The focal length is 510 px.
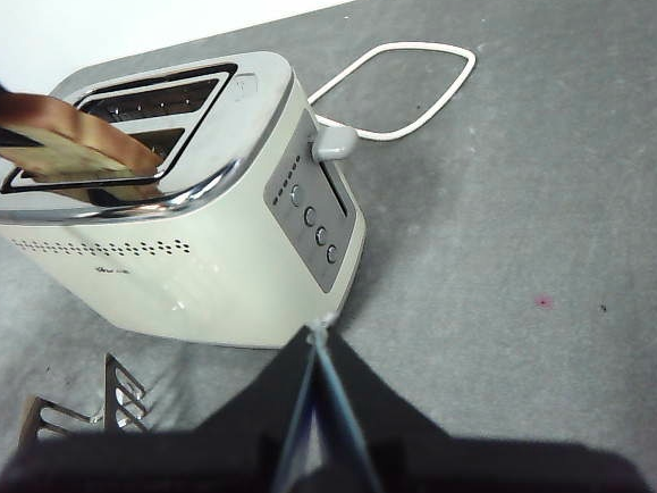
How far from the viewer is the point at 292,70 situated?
0.333 meters

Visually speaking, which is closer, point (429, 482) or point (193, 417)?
point (429, 482)

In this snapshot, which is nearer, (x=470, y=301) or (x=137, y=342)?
(x=470, y=301)

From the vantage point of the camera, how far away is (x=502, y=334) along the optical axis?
35.6 cm

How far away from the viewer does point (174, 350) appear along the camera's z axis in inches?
18.16

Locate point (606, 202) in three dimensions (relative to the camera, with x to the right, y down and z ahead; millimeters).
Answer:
(211, -33, 390)

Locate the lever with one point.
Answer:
[336, 142]

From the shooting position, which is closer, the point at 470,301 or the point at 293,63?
the point at 470,301

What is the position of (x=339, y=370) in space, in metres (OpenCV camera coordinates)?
(0.002, 0.025, 0.103)

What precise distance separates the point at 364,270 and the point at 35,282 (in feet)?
1.378

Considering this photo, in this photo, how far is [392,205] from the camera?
472 millimetres

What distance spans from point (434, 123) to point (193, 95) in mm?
261

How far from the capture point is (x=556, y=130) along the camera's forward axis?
0.455 m

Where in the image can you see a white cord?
(427, 47)

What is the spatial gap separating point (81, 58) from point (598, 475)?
3.803 ft

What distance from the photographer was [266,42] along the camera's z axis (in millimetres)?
794

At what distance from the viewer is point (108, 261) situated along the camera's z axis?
0.348m

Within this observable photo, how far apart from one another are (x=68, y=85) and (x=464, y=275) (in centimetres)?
93.4

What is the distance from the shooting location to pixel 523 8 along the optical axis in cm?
59.1
